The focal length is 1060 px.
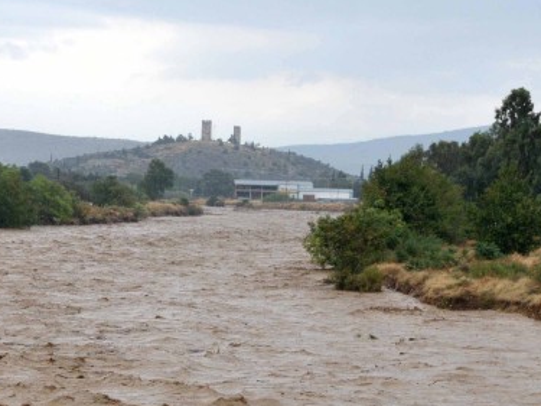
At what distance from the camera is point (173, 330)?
2745 cm

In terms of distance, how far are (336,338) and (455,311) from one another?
8.87 m

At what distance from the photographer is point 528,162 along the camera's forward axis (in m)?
78.2

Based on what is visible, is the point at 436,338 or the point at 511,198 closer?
the point at 436,338

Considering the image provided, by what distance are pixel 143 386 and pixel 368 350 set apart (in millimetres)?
7509

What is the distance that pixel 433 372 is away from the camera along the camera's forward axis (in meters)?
22.1

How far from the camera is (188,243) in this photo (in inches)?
2920

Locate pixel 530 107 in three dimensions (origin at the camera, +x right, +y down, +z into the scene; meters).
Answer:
(19.36, -7.07, 81.29)

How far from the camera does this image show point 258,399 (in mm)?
18274

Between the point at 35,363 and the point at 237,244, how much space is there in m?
52.5

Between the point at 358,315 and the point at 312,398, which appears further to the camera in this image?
the point at 358,315

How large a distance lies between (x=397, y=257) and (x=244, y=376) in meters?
25.7

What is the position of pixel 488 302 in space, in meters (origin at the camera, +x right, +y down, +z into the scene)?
(7.13, 3.30, 35.30)

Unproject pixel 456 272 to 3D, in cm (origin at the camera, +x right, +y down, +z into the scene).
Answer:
(700, 264, 4055)

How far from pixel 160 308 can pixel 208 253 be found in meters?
30.3

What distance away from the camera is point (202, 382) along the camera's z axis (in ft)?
64.9

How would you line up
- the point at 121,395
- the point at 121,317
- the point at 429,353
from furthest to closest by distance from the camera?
the point at 121,317, the point at 429,353, the point at 121,395

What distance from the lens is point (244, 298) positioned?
36.9m

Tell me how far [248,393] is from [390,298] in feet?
65.8

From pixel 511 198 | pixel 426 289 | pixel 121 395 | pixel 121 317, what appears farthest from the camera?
pixel 511 198

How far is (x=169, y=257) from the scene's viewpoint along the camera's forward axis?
191ft

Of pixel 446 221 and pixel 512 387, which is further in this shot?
pixel 446 221

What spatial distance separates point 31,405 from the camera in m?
16.8
